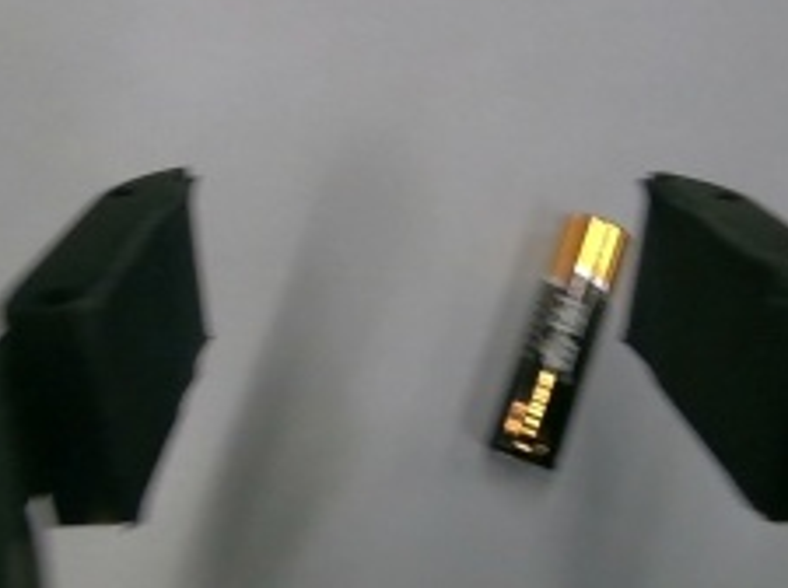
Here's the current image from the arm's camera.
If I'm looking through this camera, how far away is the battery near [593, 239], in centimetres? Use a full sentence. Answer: The battery near [593, 239] lies at roughly 14.6 centimetres from the camera.
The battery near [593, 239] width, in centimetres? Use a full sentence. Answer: The breadth of the battery near [593, 239] is about 1.2 centimetres.
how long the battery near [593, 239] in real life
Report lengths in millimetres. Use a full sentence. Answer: The longest measurement of the battery near [593, 239] is around 48 millimetres.
